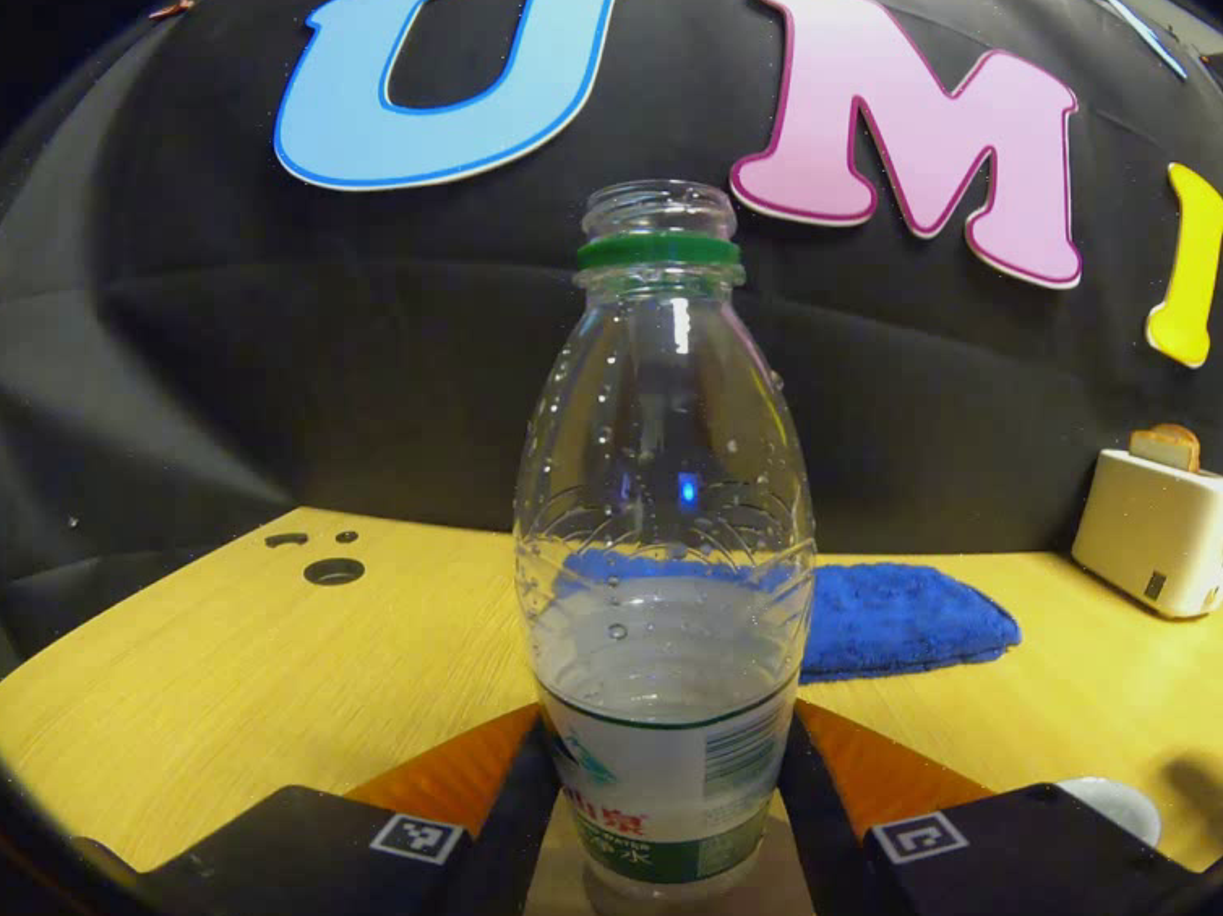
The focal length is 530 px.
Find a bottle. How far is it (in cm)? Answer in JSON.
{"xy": [665, 509], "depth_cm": 8.2}
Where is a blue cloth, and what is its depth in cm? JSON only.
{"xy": [904, 618], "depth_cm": 30.0}
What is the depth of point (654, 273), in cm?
8.4
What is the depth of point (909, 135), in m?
0.298
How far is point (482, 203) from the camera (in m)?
0.306
